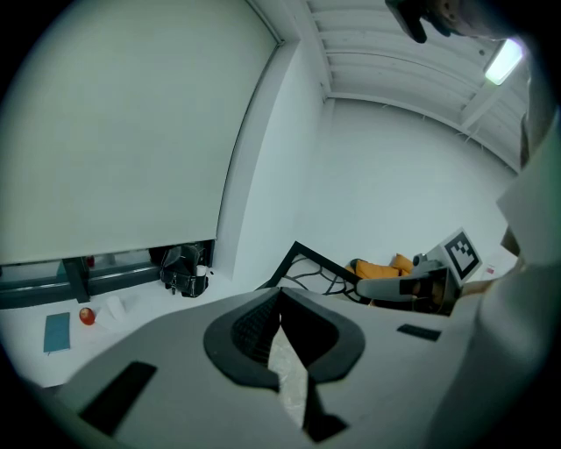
Question: The point at <203, 202> — depth?
(A) 75 centimeters
(B) 538 centimeters
(C) 145 centimeters
(D) 279 centimeters
Answer: (A) 75 centimeters

Question: The point at <222, 251> — depth?
(A) 93 centimeters
(B) 11 centimeters
(C) 23 centimeters
(D) 46 centimeters
Answer: (A) 93 centimeters

Question: The point at <218, 281> — depth?
(A) 19 centimeters
(B) 41 centimeters
(C) 9 centimeters
(D) 88 centimeters
Answer: (D) 88 centimeters

Question: The point at <358, 139> — depth?
(A) 248 centimeters
(B) 137 centimeters
(C) 447 centimeters
(D) 76 centimeters
Answer: (B) 137 centimeters

Question: The point at <296, 209> — depth?
(A) 303 centimeters
(B) 159 centimeters
(C) 84 centimeters
(D) 44 centimeters
Answer: (B) 159 centimeters

